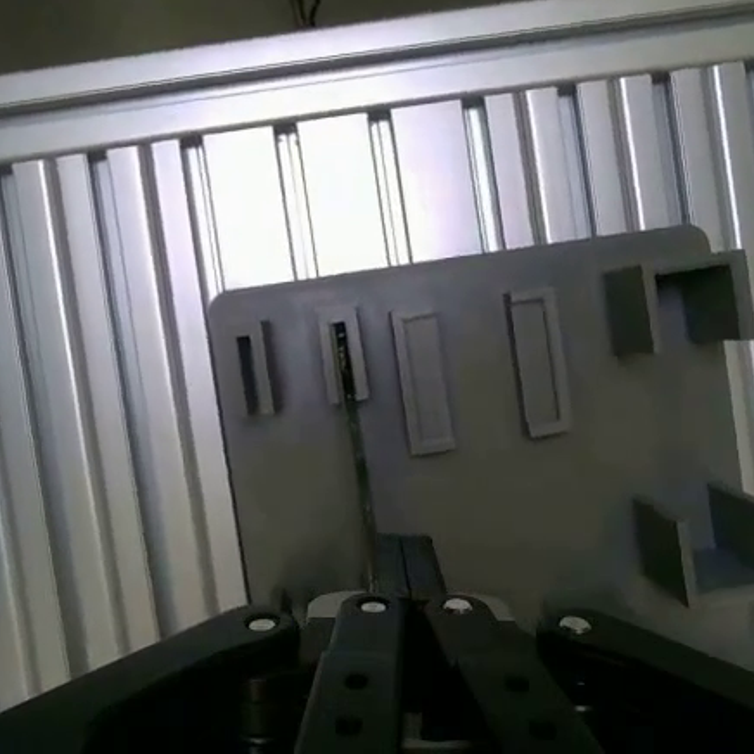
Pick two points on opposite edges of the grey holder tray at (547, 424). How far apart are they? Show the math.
True size ~ 20.7 cm
Opposite edges: (237, 512), (736, 445)
Size in pixels = sqrt((736 - 237)**2 + (512 - 445)**2) = 503 px
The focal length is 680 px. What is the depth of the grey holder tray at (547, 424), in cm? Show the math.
Distance = focal length * true size / size in pixels = 680 * 20.7 / 503 = 28.0 cm
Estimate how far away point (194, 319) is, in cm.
28.4
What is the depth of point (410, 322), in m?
0.269
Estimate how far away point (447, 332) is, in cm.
27.6
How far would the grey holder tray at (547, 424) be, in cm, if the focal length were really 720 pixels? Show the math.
Distance = focal length * true size / size in pixels = 720 * 20.7 / 503 = 29.6 cm
